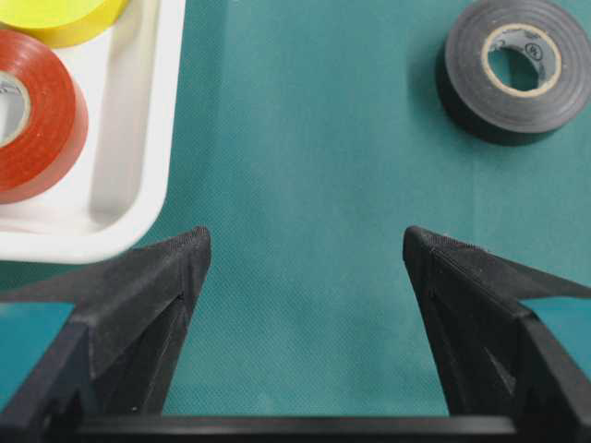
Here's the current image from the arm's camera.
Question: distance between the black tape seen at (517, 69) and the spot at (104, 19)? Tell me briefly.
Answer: Roughly 7.8 inches.

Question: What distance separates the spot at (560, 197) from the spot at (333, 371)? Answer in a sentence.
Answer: I get 5.2 inches.

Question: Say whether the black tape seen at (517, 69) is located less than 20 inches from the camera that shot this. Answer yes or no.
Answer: Yes.

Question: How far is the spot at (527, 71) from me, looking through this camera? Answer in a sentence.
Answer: It's about 11.2 inches away.

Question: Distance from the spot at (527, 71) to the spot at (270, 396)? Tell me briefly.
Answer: Looks like 7.7 inches.

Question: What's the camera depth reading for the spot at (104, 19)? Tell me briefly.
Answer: Looks like 10.7 inches.

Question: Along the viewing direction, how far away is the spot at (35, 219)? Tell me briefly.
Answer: Roughly 10.1 inches.

